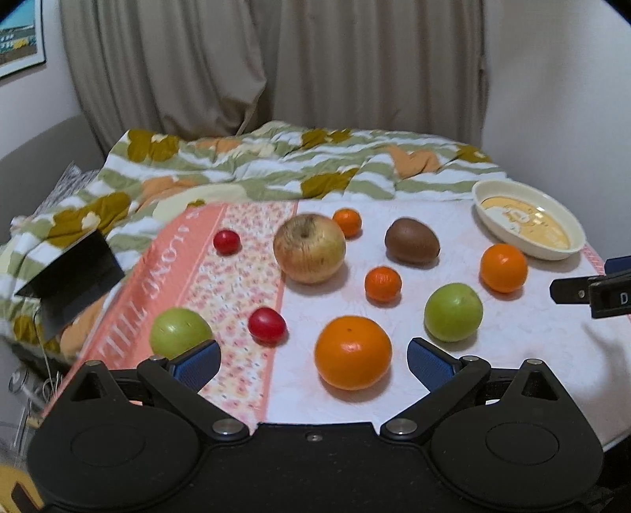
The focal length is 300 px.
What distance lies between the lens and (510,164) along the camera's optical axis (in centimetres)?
104.2

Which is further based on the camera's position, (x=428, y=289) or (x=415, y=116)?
(x=415, y=116)

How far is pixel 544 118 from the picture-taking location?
0.728 meters

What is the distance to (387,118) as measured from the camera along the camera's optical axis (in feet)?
4.417

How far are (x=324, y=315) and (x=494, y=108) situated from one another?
1412 mm

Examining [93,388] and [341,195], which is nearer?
[93,388]

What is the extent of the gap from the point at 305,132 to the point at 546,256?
1.155 meters

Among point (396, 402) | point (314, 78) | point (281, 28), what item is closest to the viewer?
point (396, 402)

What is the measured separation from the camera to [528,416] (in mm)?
54

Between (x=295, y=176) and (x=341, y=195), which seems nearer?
(x=341, y=195)

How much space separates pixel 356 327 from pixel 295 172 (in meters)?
0.778

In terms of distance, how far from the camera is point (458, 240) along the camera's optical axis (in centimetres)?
35.1

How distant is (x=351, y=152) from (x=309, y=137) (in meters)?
0.215

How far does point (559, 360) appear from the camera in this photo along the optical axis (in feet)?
0.685

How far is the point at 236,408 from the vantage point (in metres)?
0.210

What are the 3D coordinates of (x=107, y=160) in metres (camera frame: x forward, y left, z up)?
(0.899, 0.834, 0.465)

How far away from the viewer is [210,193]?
2.609 ft

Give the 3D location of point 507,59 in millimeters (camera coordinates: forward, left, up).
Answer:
(806, -838, 942)

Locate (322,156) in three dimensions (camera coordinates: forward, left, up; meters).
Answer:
(1.000, -0.028, 0.429)

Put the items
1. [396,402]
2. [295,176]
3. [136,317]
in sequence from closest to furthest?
[396,402]
[136,317]
[295,176]

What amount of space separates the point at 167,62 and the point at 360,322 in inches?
59.03

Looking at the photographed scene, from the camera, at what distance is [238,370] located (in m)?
0.237

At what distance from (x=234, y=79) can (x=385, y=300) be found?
1.299 meters
